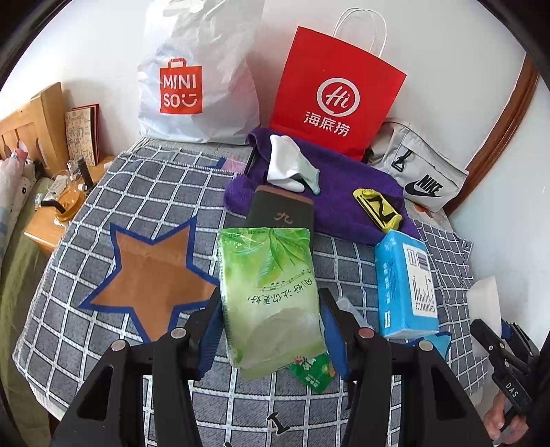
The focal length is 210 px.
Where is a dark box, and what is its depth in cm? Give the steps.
Position in the image: (280, 211)
Edge pixels: (251, 204), (313, 223)
Apparent size = sqrt((313 - 251)^2 + (223 - 204)^2) = 65 px
Physical size: about 7.8 cm
Depth = focal length * physical size / apparent size = 210 * 7.8 / 65 = 25.2 cm
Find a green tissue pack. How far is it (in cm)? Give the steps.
Position in the image: (270, 302)
Edge pixels: (222, 306), (318, 295)
Apparent size = sqrt((318 - 222)^2 + (306 - 295)^2) = 97 px
Physical size: about 5.0 cm
Depth = focal length * physical size / apparent size = 210 * 5.0 / 97 = 10.8 cm
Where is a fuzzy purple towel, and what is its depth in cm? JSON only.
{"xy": [343, 202], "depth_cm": 37.9}
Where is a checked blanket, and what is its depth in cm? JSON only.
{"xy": [164, 192], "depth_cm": 29.4}
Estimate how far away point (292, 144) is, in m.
0.359
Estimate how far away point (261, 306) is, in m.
0.099
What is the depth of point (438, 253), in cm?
40.2
